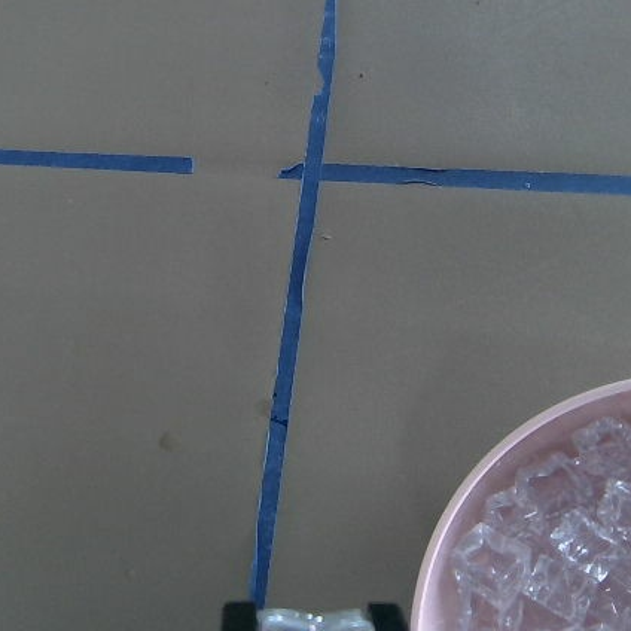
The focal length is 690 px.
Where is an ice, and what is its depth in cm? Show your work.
Pixel: (488, 560)
Edge pixels: (475, 591), (506, 538)
Apparent span = √((506 − 475)² + (591 − 538)²) = 61 px
Actual span ≈ 2.5 cm
Distance = focal length × actual span ÷ apparent span = 690 × 2.5 ÷ 61 = 28.3 cm
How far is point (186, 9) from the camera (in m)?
0.431
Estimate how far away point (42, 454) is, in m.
0.401
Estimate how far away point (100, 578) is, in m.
0.379
